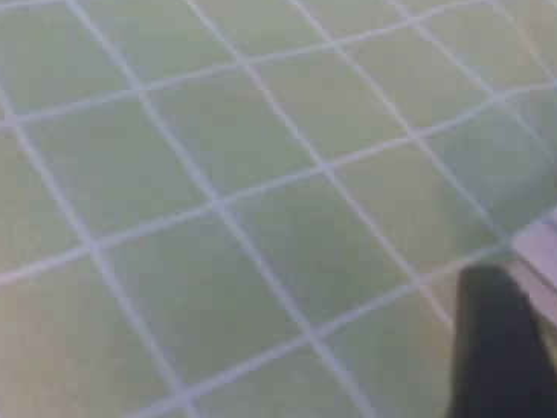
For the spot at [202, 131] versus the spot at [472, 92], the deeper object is the spot at [472, 92].
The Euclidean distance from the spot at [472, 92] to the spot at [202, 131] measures 10.9 cm.
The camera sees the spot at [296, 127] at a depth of 29.7 cm.
